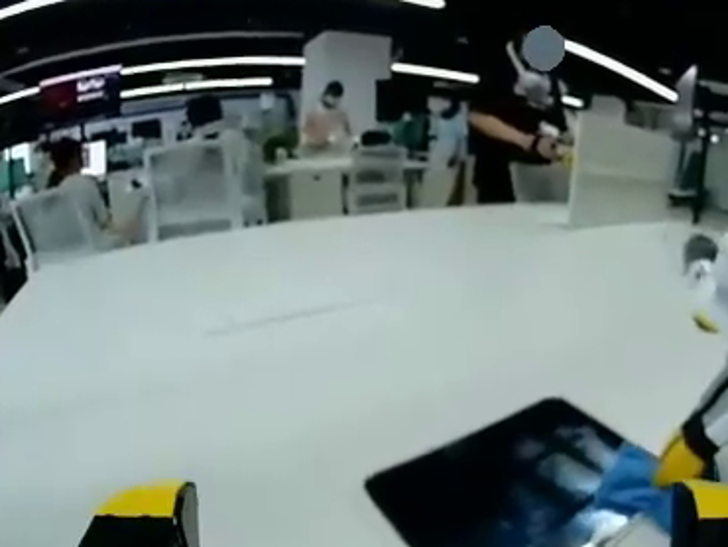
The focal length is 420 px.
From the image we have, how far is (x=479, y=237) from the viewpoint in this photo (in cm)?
104.0

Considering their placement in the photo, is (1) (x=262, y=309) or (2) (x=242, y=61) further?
(2) (x=242, y=61)

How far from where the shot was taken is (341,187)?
318.1 cm

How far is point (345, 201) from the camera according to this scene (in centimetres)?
330.7

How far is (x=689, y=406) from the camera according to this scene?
0.344m

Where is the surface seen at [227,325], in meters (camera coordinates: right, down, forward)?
(-0.198, 0.072, 0.577)

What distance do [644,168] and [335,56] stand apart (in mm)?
3762

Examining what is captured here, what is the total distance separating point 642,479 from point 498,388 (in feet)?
0.635

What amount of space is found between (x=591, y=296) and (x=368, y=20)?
4701 millimetres

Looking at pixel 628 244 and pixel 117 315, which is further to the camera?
pixel 628 244

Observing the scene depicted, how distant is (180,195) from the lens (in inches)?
76.15

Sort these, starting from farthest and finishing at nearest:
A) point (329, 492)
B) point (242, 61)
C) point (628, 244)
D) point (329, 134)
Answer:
1. point (242, 61)
2. point (329, 134)
3. point (628, 244)
4. point (329, 492)

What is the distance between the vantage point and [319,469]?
317mm

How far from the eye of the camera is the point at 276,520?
0.265m

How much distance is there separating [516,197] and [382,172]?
1.815 meters

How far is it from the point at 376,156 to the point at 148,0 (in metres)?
3.414

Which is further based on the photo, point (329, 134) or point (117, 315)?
point (329, 134)

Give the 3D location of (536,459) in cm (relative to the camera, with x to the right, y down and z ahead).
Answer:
(14.1, 15.6, 30.4)

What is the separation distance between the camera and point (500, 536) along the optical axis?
0.235 m

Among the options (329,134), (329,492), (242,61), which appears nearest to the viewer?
(329,492)

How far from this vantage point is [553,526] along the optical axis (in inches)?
9.27

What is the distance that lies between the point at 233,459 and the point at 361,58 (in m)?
4.641

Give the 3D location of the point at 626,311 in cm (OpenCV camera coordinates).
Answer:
(42.9, 5.9, 58.8)
